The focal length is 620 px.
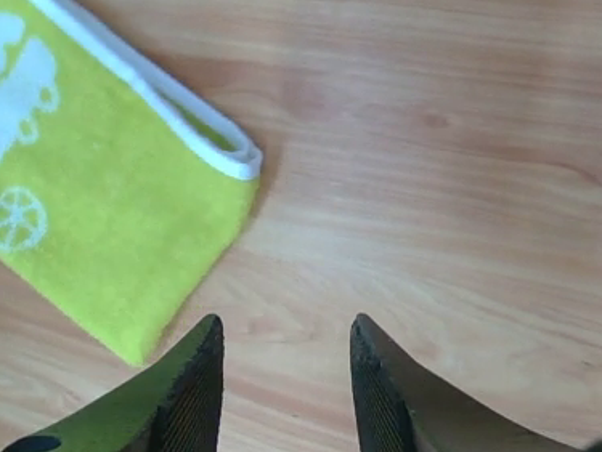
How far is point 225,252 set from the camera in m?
0.267

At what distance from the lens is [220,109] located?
24.8cm

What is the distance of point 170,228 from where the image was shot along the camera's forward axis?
0.844 feet

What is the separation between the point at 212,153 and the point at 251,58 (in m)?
0.040

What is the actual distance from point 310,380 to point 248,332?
35 millimetres

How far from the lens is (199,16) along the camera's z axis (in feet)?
0.784

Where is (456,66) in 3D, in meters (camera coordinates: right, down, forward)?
(0.052, -0.053, 0.211)

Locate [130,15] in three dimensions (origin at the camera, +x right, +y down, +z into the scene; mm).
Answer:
(-68, -84, 250)

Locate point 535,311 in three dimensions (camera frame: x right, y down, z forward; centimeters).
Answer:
(8.5, 3.1, 22.5)

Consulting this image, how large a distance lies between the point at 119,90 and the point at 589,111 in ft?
0.554

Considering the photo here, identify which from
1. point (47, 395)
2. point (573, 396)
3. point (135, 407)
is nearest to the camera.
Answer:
point (135, 407)

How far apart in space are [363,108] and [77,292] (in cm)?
15.5

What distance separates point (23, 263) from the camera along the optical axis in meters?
0.287

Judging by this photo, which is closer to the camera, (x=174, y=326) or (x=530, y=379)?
(x=530, y=379)

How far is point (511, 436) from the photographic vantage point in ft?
0.261

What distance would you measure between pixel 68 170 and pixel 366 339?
7.24 inches

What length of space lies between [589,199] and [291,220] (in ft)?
0.358

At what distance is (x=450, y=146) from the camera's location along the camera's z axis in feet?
0.719

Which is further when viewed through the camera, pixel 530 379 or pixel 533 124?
pixel 530 379

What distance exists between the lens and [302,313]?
26.2cm

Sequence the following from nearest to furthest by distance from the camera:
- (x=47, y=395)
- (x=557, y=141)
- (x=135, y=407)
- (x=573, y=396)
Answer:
(x=135, y=407) → (x=557, y=141) → (x=573, y=396) → (x=47, y=395)

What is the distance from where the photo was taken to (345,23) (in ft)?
0.722

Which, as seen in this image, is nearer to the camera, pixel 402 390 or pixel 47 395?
pixel 402 390
